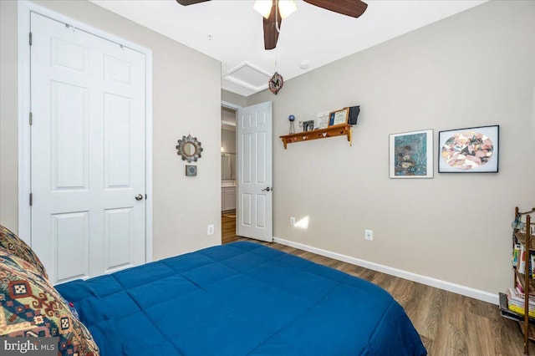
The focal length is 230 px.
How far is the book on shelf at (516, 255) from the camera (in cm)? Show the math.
Edges: (517, 243), (515, 267)
True size ~ 18.8 cm
Size in the image = sqrt((517 - 515)**2 + (267 - 243)**2) = 24 px
Distance from the camera = focal length * true size / size in the image = 230 * 18.8 / 24 = 180.2 cm
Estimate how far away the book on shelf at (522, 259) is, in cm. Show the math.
Edges: (523, 245), (521, 273)
True size ~ 20.9 cm
Size in the image = sqrt((523 - 521)**2 + (273 - 245)**2) = 28 px
Distance from the camera = focal length * true size / size in the image = 230 * 20.9 / 28 = 171.7 cm
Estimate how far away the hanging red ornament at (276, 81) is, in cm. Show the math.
Edges: (282, 75), (270, 91)
True size ~ 25.8 cm
Size in the image = sqrt((282 - 270)**2 + (91 - 75)**2) = 20 px
Distance from the camera = focal length * true size / size in the image = 230 * 25.8 / 20 = 296.7 cm
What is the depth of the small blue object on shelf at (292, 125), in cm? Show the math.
Edges: (291, 114), (291, 134)
True size ~ 31.5 cm
Size in the image = 134 - 114 = 20 px
Distance from the camera = focal length * true size / size in the image = 230 * 31.5 / 20 = 362.2 cm
